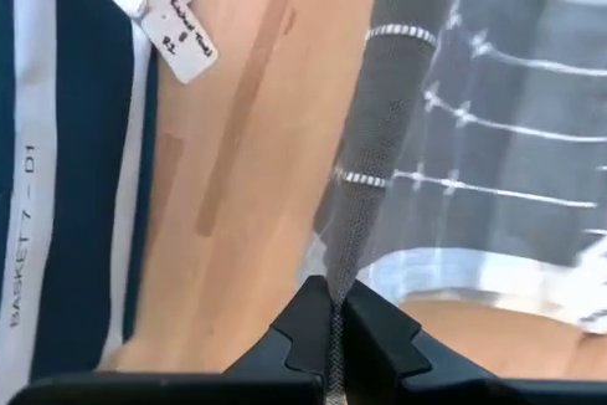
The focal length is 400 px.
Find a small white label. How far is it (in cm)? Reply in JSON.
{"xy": [173, 29], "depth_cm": 27.7}
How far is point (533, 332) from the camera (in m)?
0.210
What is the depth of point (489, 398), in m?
0.034
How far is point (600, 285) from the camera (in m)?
0.197
